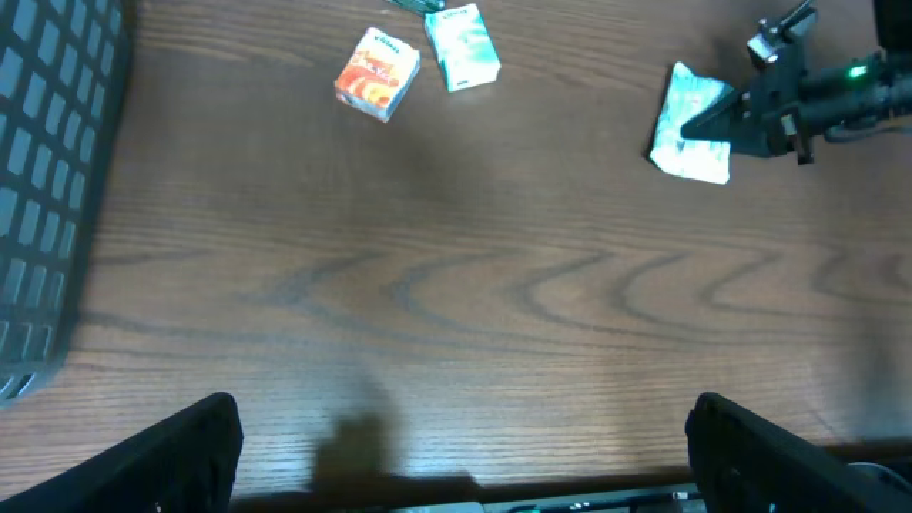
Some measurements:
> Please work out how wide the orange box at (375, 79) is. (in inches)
roughly 2.2 inches
